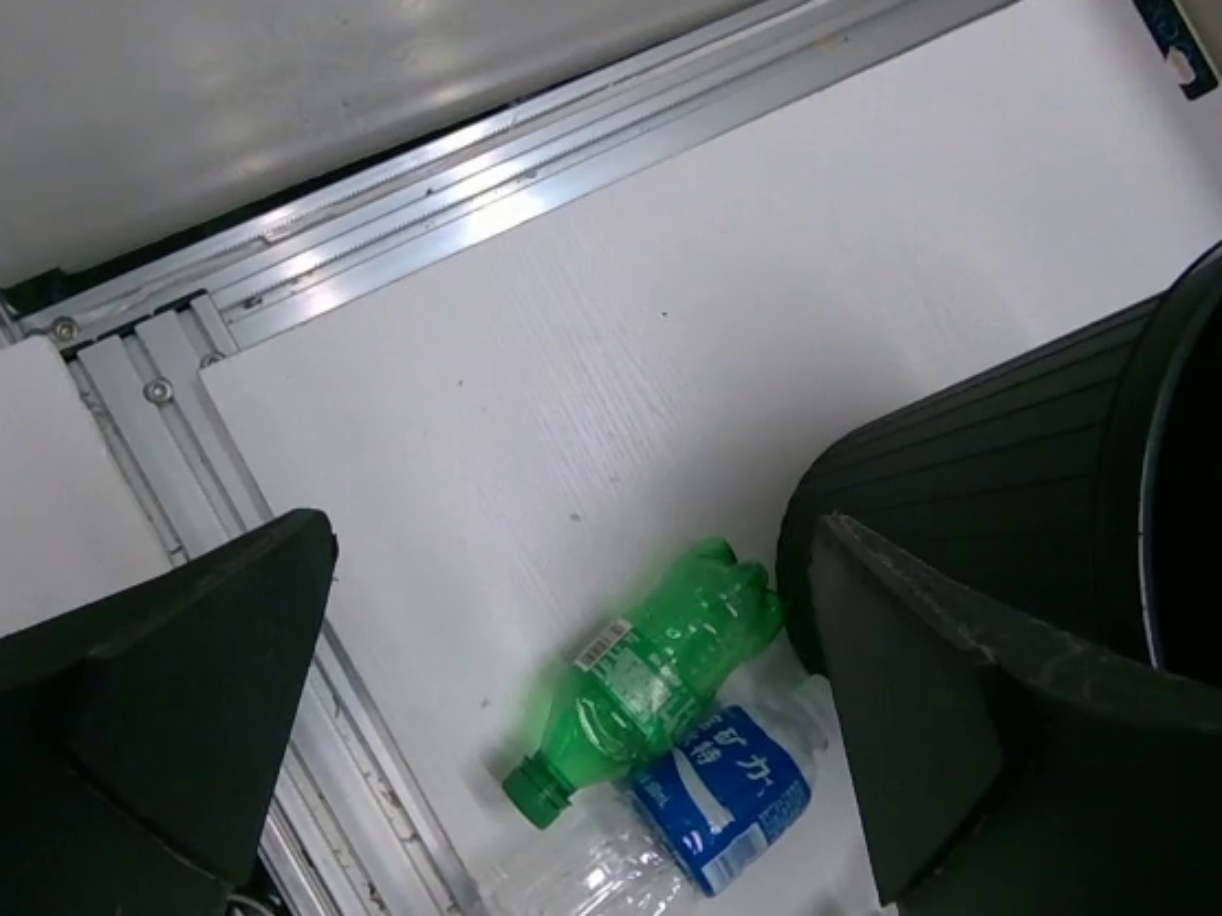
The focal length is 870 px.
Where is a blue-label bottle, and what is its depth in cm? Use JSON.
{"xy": [725, 791], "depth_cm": 39.7}
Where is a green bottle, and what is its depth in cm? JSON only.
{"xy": [648, 681], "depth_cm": 39.8}
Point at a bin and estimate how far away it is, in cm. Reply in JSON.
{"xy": [1077, 472], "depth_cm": 25.1}
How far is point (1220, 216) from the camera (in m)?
0.595
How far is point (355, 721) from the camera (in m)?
0.424
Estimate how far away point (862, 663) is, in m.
0.121
